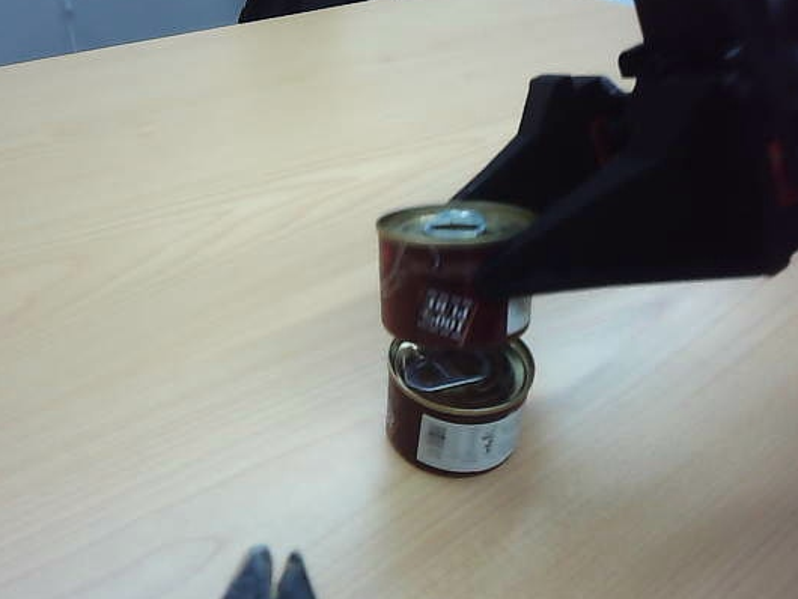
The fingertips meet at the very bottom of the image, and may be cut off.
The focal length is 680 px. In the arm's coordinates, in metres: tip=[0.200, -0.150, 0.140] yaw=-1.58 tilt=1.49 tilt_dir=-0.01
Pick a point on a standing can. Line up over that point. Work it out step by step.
Standing can: pixel (459, 410)
Going straight down, the gripper lands: below the picture
Offset right in the picture ~ 0.046 m
Offset up in the picture ~ 0.121 m
Picture right, in the arm's axes = (cos(yaw), sin(yaw)) = (cos(-1.58), sin(-1.58)) = (-0.009, -1.000)
Picture up, in the arm's axes = (-sin(yaw), cos(yaw)) = (1.000, -0.009)
Move = offset right * picture right + offset up * picture up = 0.046 * (-0.009, -1.000) + 0.121 * (1.000, -0.009) = (0.121, -0.047) m
Target = tip + move = (0.200, -0.150) + (0.121, -0.047) = (0.321, -0.197) m
Length of the move = sqrt(0.121**2 + (-0.047)**2) = 0.130 m
Already lined up (within 0.02 m)? 0.130 >= 0.02, so no
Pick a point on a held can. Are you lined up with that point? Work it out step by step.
Held can: pixel (446, 280)
Going straight down, the gripper lands: below the picture
Offset right in the picture ~ 0.040 m
Offset up in the picture ~ 0.128 m
Picture right, in the arm's axes = (cos(yaw), sin(yaw)) = (cos(-1.58), sin(-1.58)) = (-0.009, -1.000)
Picture up, in the arm's axes = (-sin(yaw), cos(yaw)) = (1.000, -0.009)
Move = offset right * picture right + offset up * picture up = 0.040 * (-0.009, -1.000) + 0.128 * (1.000, -0.009) = (0.128, -0.041) m
Target = tip + move = (0.200, -0.150) + (0.128, -0.041) = (0.328, -0.191) m
Length of the move = sqrt(0.128**2 + (-0.041)**2) = 0.134 m
Lined up (within 0.02 m)? 0.134 >= 0.02, so no
